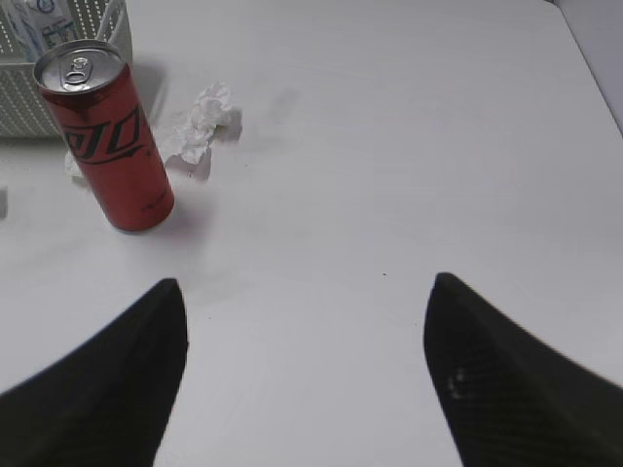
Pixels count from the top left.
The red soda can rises 5 inches from the tabletop.
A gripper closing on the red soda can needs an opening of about 2 inches.
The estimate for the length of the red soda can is 6 inches.
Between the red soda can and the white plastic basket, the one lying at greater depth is the white plastic basket.
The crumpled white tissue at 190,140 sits 17 inches from the camera.
